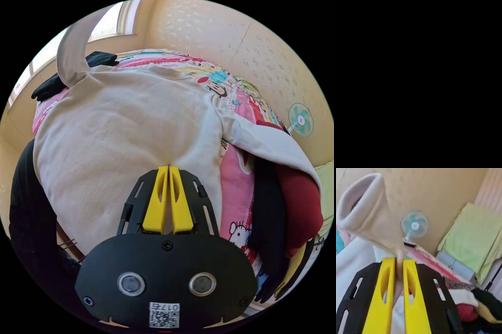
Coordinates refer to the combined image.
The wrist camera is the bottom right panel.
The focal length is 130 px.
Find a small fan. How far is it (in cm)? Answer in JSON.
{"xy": [414, 225], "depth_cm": 153.2}
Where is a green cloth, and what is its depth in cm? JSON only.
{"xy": [476, 239], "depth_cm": 192.4}
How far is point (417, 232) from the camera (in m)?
1.575
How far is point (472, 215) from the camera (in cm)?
207.0
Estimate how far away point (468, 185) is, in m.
2.007
